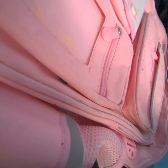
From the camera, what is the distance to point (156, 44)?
198 mm

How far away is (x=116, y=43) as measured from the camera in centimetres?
12.2

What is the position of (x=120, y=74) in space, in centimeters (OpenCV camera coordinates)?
(5.1, -1.2, 12.9)

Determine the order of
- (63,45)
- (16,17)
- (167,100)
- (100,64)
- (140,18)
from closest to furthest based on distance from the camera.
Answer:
(16,17) < (63,45) < (100,64) < (140,18) < (167,100)

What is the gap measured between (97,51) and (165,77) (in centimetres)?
22.7

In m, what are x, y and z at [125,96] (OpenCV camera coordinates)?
(0.060, 0.017, 0.135)

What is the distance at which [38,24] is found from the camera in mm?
66

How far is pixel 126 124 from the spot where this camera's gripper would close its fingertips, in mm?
68

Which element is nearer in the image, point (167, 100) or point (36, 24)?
point (36, 24)

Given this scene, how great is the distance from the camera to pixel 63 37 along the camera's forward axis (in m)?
0.078

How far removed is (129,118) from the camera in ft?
0.481

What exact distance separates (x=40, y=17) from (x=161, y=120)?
0.987 ft

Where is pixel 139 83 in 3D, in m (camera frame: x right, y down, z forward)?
(0.090, 0.000, 0.148)

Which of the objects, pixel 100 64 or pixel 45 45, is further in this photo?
pixel 100 64

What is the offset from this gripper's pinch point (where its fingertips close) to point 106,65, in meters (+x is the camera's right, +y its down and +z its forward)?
(0.025, -0.073, 0.017)

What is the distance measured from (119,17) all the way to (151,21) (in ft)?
0.327

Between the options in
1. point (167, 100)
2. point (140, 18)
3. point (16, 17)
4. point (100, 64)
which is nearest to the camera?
point (16, 17)

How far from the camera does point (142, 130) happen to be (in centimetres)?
16.8

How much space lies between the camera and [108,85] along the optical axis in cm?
11.4

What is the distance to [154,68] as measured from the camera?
19.3 cm

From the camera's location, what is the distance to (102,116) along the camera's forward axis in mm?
104

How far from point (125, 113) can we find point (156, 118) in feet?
0.324

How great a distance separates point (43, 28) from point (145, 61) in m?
0.170

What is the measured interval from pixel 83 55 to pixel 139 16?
0.138m

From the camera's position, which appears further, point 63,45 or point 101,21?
point 101,21

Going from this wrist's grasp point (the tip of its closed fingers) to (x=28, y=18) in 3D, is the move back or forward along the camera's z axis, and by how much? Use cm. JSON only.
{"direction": "back", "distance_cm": 3.2}

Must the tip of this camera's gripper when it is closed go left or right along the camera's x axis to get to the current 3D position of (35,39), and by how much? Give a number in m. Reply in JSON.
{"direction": "left", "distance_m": 0.034}
